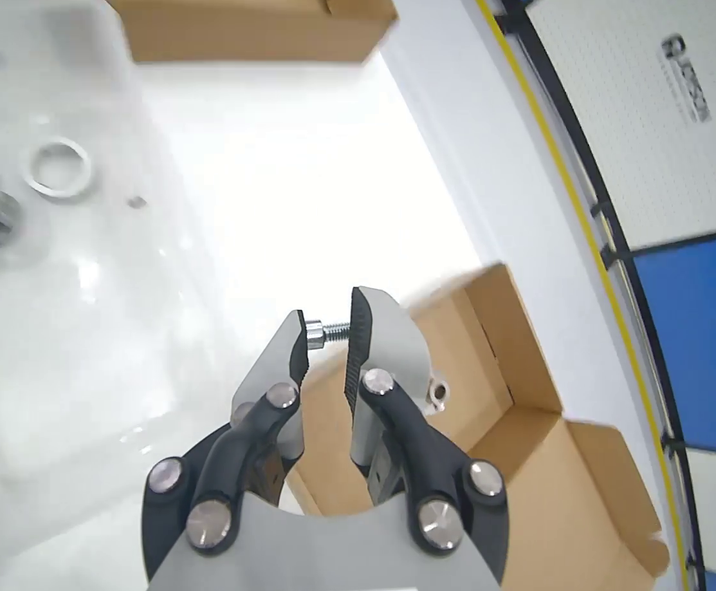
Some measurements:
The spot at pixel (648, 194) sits 1.332 m from the camera.
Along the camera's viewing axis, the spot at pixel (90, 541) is 0.212 m out.
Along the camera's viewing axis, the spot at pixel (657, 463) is 1.829 m out.
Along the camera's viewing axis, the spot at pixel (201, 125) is 0.274 m out.
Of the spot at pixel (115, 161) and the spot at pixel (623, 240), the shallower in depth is the spot at pixel (115, 161).
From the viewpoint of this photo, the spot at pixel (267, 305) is 0.287 m away.
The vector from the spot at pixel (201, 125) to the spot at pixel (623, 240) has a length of 1.873 m.
